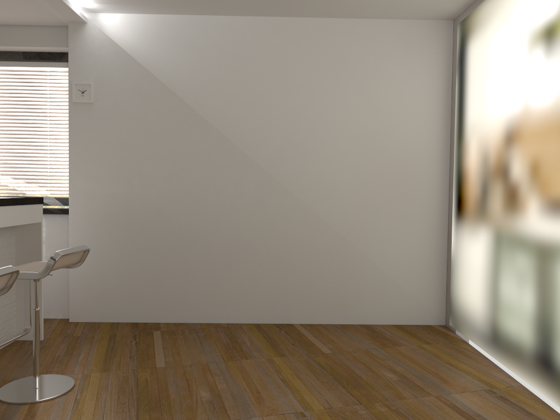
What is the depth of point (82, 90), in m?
4.275
